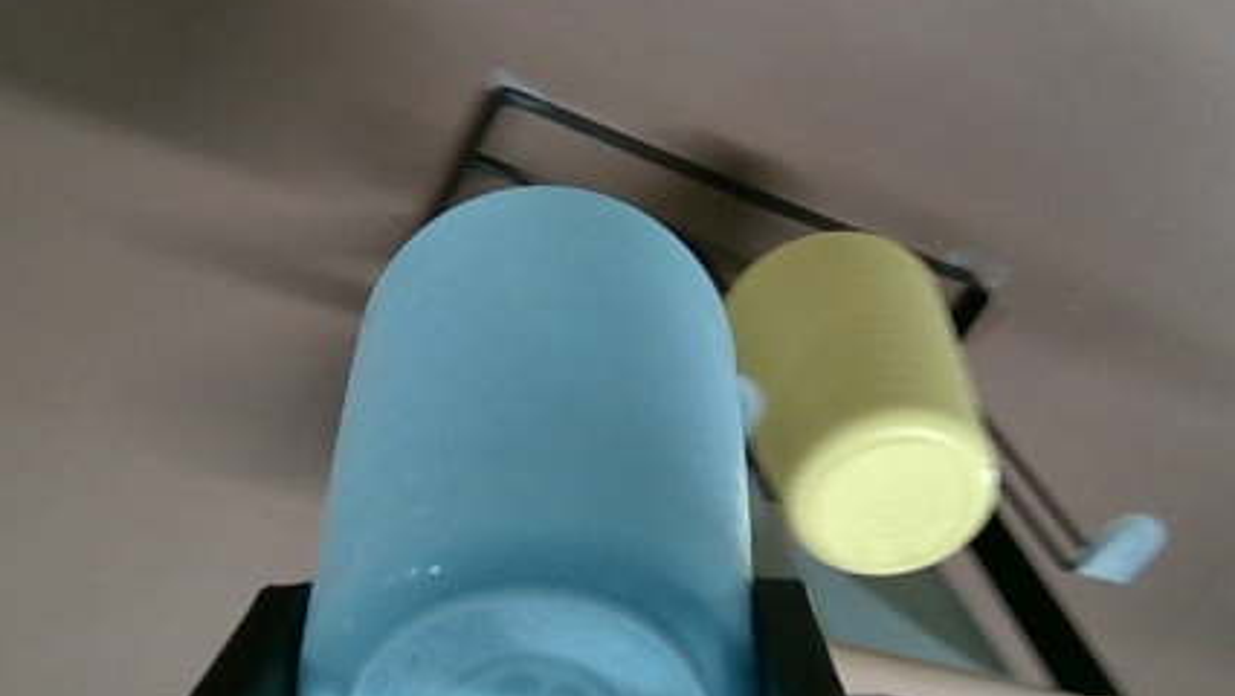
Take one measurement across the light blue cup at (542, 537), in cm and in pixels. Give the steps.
Actual span ≈ 5.5 cm
Opposite edges: (323, 537), (749, 537)
Span in the image = 749 − 323 = 426 px
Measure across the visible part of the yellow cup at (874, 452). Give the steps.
Actual span ≈ 10.2 cm
Opposite edges: (802, 238), (915, 570)
Span in the image = √((915 − 802)² + (570 − 238)²) = 351 px
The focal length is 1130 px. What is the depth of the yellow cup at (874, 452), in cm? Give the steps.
Depth = focal length × actual span / span in the image = 1130 × 10.2 / 351 = 32.8 cm
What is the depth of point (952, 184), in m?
0.45
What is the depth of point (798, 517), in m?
0.31
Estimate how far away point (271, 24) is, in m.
0.36
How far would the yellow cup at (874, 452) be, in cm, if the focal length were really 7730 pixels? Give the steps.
Depth = focal length × actual span / span in the image = 7730 × 10.2 / 351 = 224.6 cm
